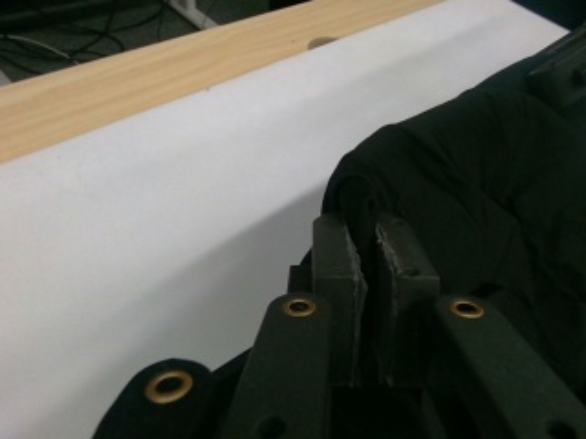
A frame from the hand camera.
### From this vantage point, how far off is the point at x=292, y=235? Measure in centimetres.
20.4cm

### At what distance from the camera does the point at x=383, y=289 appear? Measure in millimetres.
85mm

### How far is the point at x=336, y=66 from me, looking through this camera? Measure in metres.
0.312m

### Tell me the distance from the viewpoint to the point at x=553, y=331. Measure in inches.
7.3in

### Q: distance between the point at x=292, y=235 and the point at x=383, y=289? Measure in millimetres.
121mm

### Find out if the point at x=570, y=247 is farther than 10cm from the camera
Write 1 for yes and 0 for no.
1

